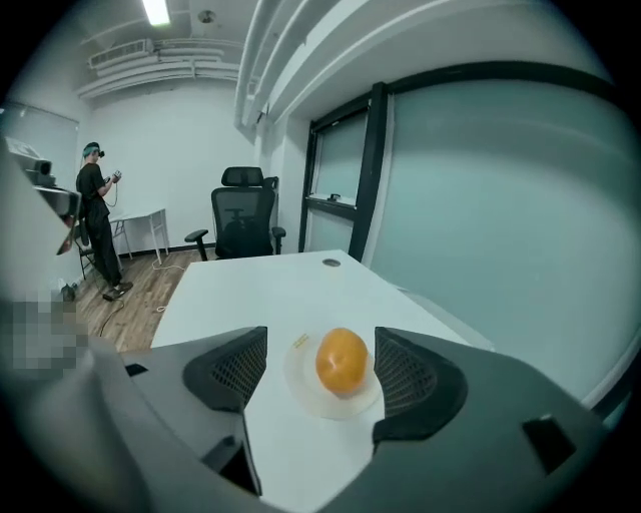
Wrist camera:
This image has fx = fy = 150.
Of the spot at pixel (203, 141) and the spot at pixel (337, 224), which has the smaller depth? Use a full sentence.
Answer: Between the spot at pixel (203, 141) and the spot at pixel (337, 224), the one closer to the camera is the spot at pixel (337, 224).
Of the spot at pixel (437, 142) and the spot at pixel (260, 299), which has the smaller depth? Use a full sentence.
Answer: Between the spot at pixel (437, 142) and the spot at pixel (260, 299), the one closer to the camera is the spot at pixel (260, 299).
Of the spot at pixel (204, 323) and the spot at pixel (240, 304), which has the smaller depth? Use a full sentence.
Answer: Between the spot at pixel (204, 323) and the spot at pixel (240, 304), the one closer to the camera is the spot at pixel (204, 323).
What's the z-distance of the spot at pixel (305, 193) from the camera? Use a full sentence.
Answer: The distance from the camera to the spot at pixel (305, 193) comes out to 165.2 cm.
Between the spot at pixel (203, 141) and the spot at pixel (305, 193), how far is it? Use a full sentence.
Answer: The distance separating the spot at pixel (305, 193) and the spot at pixel (203, 141) is roughly 187.2 cm.
If I drew a straight line from the spot at pixel (204, 323) to the spot at pixel (437, 142), how long would it be? Use a full sentence.
Answer: Measured point to point, the spot at pixel (204, 323) and the spot at pixel (437, 142) are 112.1 cm apart.
